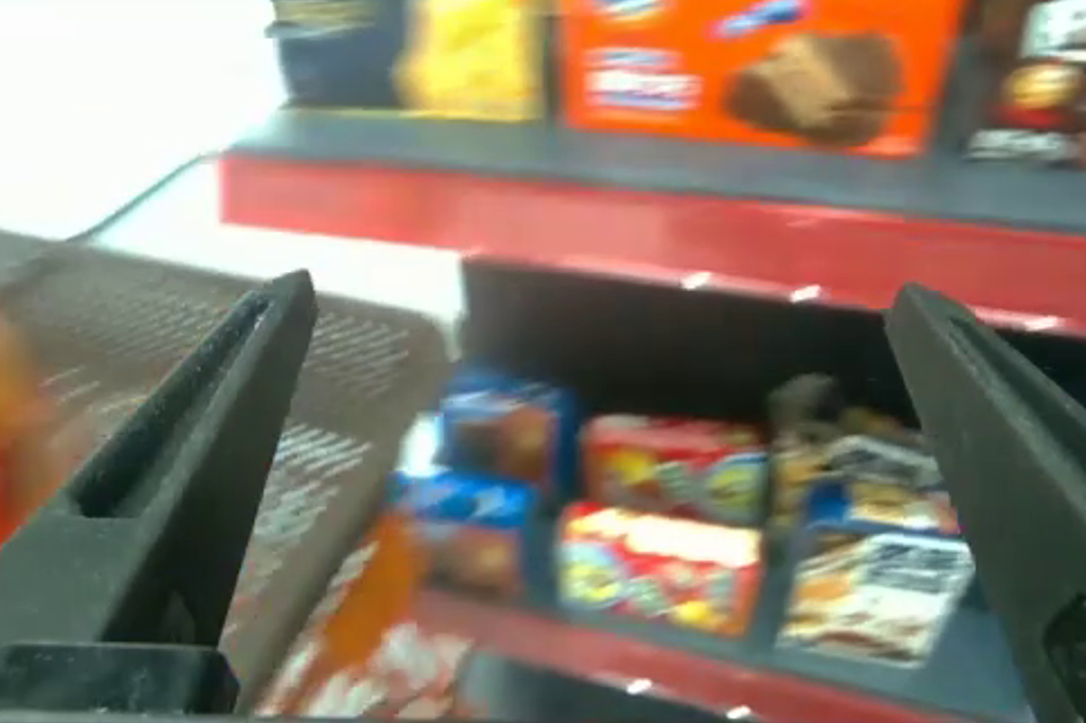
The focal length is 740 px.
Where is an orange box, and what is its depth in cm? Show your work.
Location: (760, 39)
Endpoints: (564, 43), (951, 43)
Apparent size = 951 − 564 = 387 px
Real size ≈ 17.7 cm
Distance from the camera = focal length × real size / apparent size = 740 × 17.7 / 387 = 33.8 cm
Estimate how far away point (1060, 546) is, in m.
0.083
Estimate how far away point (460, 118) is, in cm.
39.3
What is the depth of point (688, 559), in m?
0.485
